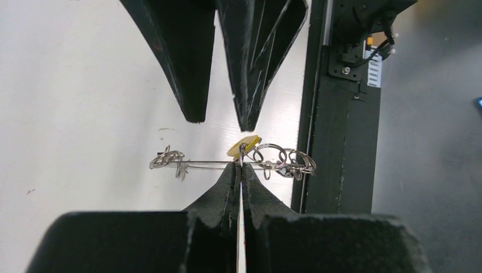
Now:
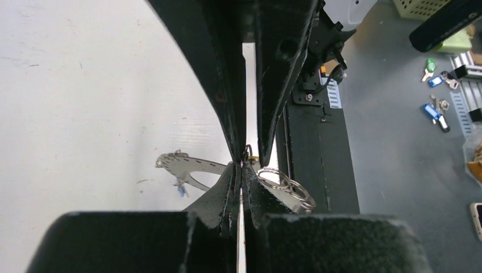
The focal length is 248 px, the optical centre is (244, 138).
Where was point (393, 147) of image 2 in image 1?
[427, 139]
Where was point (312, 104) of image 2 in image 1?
[347, 79]
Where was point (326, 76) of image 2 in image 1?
[371, 49]
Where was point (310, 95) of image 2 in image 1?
[347, 68]
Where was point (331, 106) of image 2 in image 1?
[369, 83]
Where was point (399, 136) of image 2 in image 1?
[438, 128]
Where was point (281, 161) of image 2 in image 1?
[302, 132]
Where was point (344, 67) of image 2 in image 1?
[391, 41]
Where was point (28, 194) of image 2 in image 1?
[63, 124]
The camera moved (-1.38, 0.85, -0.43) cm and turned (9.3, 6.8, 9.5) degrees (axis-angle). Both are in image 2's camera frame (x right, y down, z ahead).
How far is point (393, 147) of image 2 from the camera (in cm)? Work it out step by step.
Match in image 1: (427, 139)
Lens distortion: small
Corrected for the turn = (427, 139) rotated by (-9.3, -6.8, -9.5) degrees = (387, 152)
Shift in x = 387 − 393 = -6 px, too small to triangulate
Estimated depth ≈ 53.5 cm
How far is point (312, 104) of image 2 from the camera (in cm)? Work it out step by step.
Match in image 1: (347, 79)
Lens distortion: small
Corrected for the turn = (347, 79) rotated by (-9.3, -6.8, -9.5) degrees = (305, 109)
Shift in x = 305 − 312 = -7 px, too small to triangulate
Estimated depth ≈ 51.0 cm
